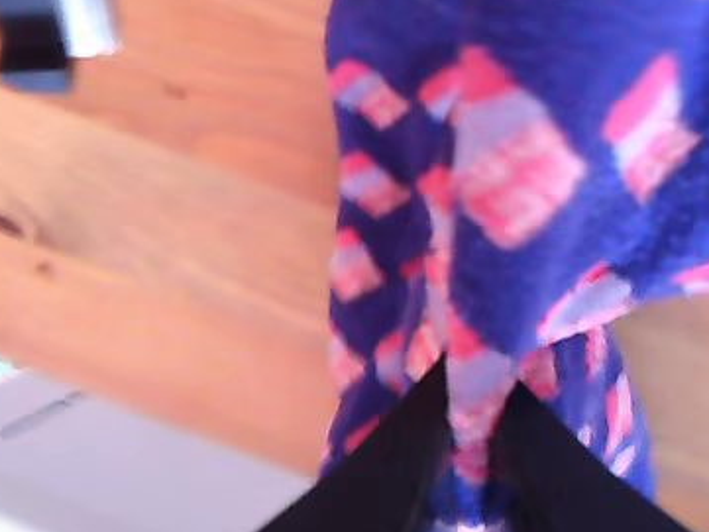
Prompt: what depth is pixel column 187, row 485 at
Response: 30.3 centimetres.

Prompt: From where this photo was taken, how far away is pixel column 256, row 77?
Response: 26.7 centimetres.

Prompt: Find the distance between pixel column 32, row 326 and the camera.
Response: 30.3 centimetres.

